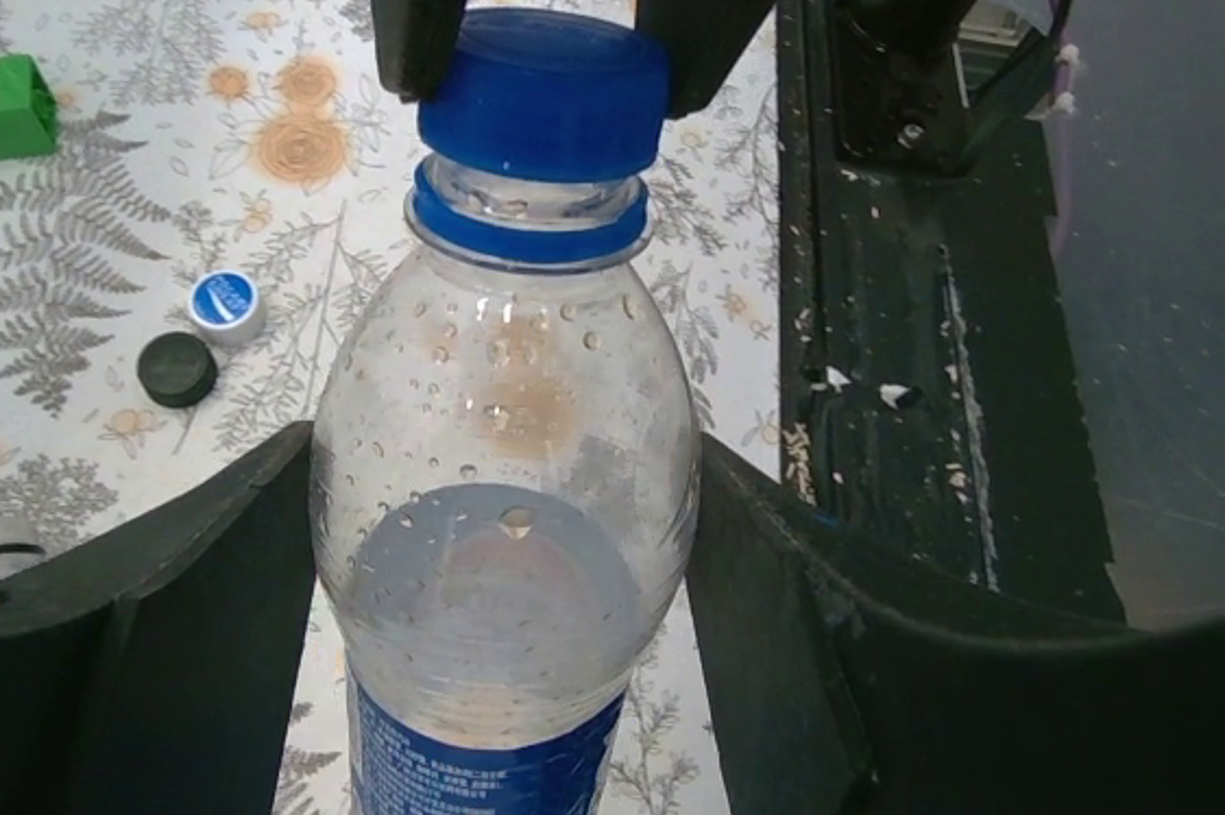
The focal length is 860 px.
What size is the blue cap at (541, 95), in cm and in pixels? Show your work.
Actual size ≈ 2.6 cm
Edges: (446, 80), (665, 116)
Apparent size = √((665 - 446)² + (116 - 80)²) = 222 px
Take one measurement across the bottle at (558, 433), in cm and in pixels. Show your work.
Actual size ≈ 5.6 cm
Edges: (314, 433), (696, 433)
Apparent size = 696 - 314 = 382 px
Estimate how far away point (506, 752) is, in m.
0.132
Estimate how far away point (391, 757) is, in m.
0.142
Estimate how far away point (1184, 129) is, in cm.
47.2
